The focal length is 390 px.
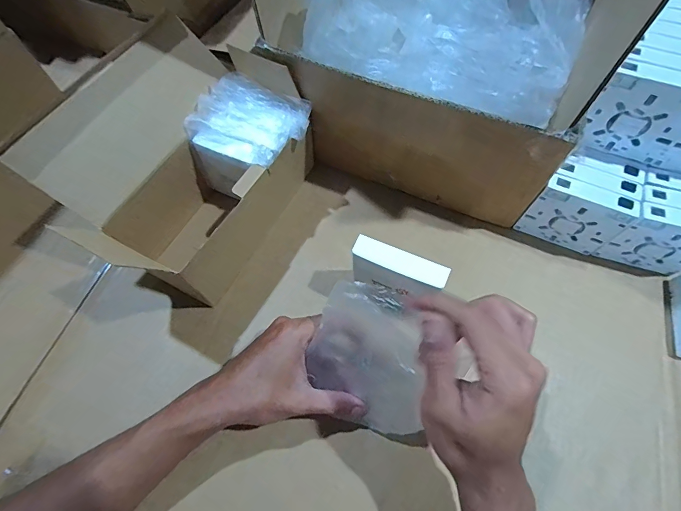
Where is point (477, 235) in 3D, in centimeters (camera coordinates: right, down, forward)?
(15.9, -2.4, 44.5)

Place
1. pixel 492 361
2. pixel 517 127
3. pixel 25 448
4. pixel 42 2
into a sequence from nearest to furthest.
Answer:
pixel 492 361
pixel 517 127
pixel 25 448
pixel 42 2

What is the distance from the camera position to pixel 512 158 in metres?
0.349

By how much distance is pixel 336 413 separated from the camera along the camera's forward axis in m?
0.337

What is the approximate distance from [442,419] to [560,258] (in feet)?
0.929

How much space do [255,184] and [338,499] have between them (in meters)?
0.291

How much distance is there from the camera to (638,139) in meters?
0.362

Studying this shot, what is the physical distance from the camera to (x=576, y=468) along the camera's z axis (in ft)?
1.164

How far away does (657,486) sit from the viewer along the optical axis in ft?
1.130

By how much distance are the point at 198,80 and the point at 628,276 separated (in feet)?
1.724

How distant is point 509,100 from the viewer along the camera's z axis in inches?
13.11

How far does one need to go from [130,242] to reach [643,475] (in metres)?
0.517

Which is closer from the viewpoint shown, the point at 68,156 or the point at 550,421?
the point at 68,156

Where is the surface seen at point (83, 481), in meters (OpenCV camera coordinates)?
(-0.189, 0.165, 0.296)

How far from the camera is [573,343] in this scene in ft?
1.298

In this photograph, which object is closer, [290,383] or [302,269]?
[290,383]

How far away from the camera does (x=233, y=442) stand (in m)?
0.358

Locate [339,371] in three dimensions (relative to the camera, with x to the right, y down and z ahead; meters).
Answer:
(-0.001, 0.103, 0.354)

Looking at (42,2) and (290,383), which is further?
(42,2)

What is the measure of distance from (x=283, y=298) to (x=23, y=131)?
0.877 ft

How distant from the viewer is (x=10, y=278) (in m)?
0.423

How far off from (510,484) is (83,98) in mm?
443

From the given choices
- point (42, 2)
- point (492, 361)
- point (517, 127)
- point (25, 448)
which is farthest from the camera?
point (42, 2)
